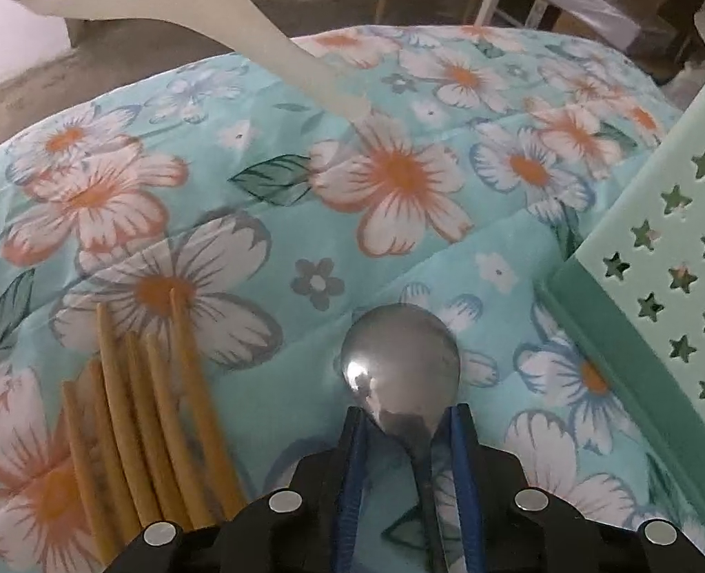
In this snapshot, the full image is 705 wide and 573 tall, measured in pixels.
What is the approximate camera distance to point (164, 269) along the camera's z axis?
0.413 ft

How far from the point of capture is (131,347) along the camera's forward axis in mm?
111

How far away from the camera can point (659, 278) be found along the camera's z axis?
0.104 m

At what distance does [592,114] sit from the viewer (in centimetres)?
22.2

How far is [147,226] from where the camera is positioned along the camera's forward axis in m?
0.133

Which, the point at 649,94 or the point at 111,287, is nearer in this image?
the point at 111,287

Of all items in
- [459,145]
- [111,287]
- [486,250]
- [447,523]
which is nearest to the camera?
[447,523]

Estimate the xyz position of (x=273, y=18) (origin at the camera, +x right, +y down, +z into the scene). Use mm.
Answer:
(-283, -863, 1159)

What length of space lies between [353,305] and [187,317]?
52 millimetres

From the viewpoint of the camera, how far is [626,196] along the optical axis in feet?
0.355

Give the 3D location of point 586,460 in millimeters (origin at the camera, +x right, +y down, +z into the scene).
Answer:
(71, 54, 109)

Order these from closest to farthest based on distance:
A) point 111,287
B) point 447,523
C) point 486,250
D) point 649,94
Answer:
1. point 447,523
2. point 111,287
3. point 486,250
4. point 649,94

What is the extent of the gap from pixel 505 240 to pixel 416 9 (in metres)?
1.524

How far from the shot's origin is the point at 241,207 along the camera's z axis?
0.143 m

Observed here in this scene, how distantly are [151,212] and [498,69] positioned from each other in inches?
8.19

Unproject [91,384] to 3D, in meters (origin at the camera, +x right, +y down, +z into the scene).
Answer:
(-0.077, 0.026, 0.104)

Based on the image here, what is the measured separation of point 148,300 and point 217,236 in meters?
0.031

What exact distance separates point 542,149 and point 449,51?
8.9 centimetres

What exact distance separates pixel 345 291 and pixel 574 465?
91 millimetres

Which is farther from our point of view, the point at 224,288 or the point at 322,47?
the point at 322,47

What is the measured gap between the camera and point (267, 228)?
0.462 feet

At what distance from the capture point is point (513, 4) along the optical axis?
1.312 m

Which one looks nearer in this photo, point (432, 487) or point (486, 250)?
point (432, 487)
